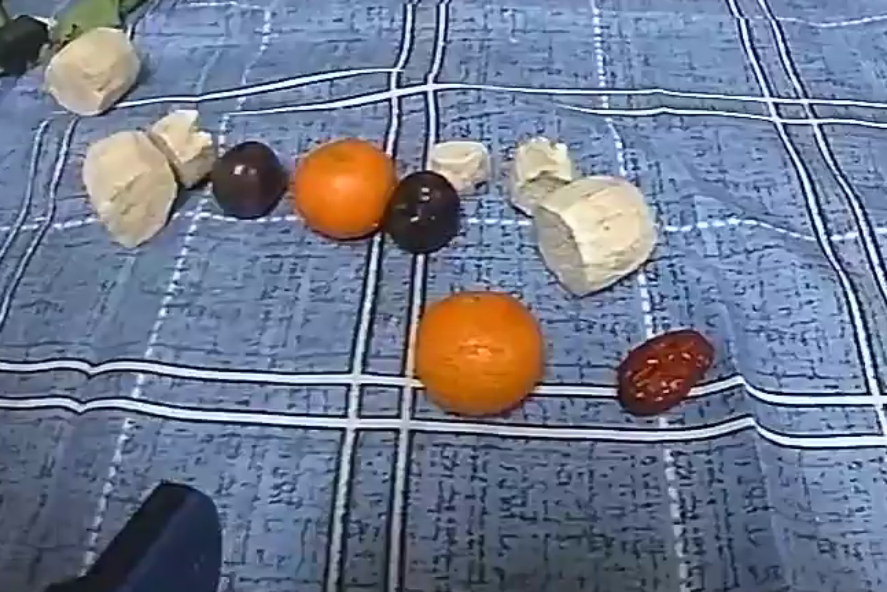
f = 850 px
In camera-relative terms, what left/right, up/down and forward/back movement carries the orange at column 479, row 352 to the position of the red date at column 662, row 371? Report lengths in cm. Positive means right and down and forward.
4.9, 0.7, 1.2
Is the orange at column 479, row 352 too wide to fit between gripper fingers opened all the way to 2 cm? Write 1 for yes and 0 for no.
1
